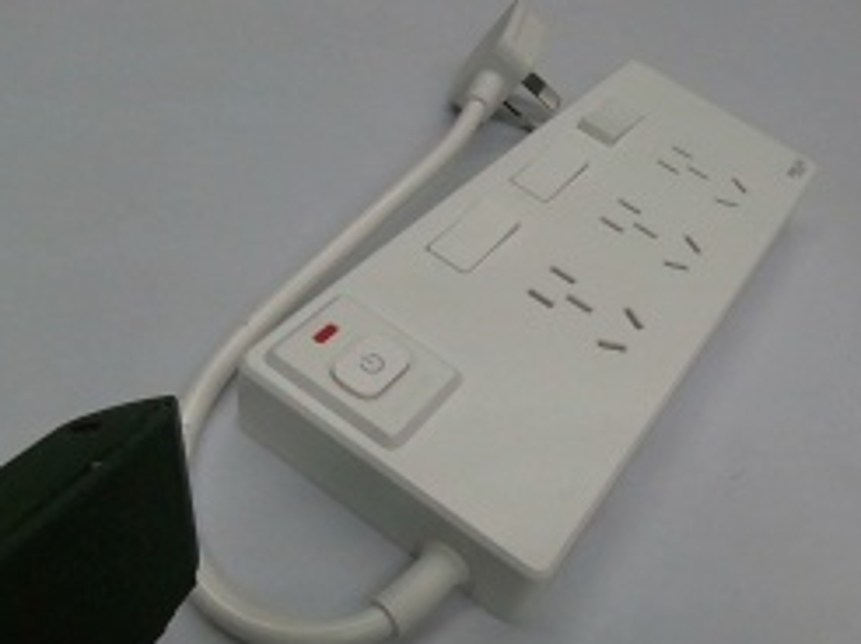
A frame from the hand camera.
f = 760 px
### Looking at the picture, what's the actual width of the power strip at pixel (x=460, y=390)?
Around 84 mm, I'd say.

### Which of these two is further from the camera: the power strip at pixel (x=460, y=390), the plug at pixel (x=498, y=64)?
Looks like the plug.

